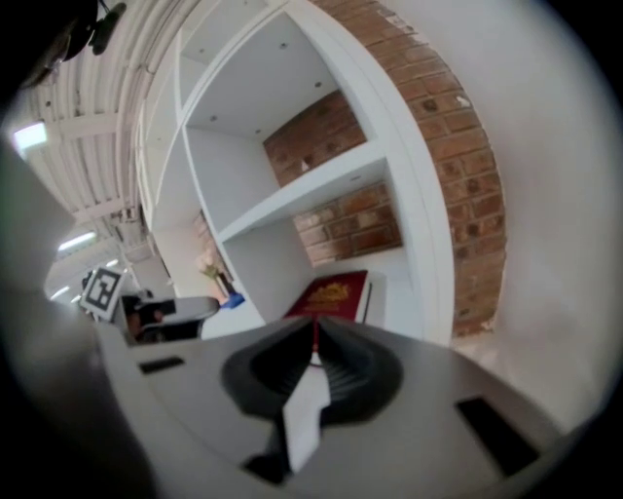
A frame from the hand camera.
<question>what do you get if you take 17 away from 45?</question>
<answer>that's 28</answer>
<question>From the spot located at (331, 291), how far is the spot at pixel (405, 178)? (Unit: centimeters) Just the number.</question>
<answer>27.2</answer>
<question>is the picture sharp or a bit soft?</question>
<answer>it's a bit soft and blurry, with dark corners around the fisheye view.</answer>
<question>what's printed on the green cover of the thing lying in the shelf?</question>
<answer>the cover is dark red, not green, with a gold emblem</answer>
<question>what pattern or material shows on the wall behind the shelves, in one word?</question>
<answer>brick</answer>
